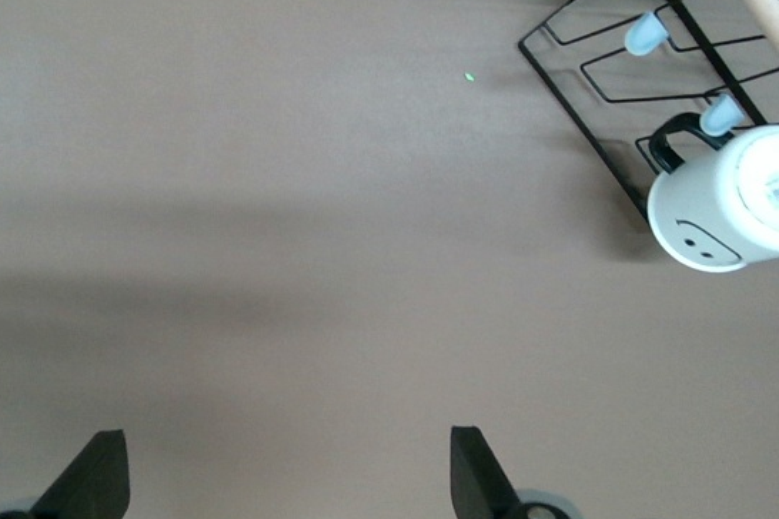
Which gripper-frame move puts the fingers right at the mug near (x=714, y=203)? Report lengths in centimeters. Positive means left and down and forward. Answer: -28.2, -5.8, +22.1
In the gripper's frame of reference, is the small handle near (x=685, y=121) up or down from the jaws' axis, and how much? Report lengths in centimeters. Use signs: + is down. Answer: -11.6
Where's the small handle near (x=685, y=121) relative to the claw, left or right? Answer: right
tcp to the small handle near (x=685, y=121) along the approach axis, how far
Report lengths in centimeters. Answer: 24.8
